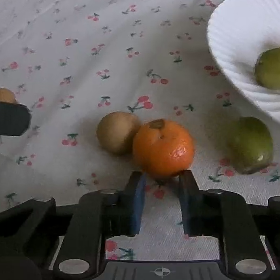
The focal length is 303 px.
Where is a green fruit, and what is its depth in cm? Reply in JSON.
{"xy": [250, 145], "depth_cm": 16.6}
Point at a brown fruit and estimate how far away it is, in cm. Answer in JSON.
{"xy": [117, 132], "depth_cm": 17.9}
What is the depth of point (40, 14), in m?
0.354
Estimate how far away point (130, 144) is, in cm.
18.1
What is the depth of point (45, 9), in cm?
36.3
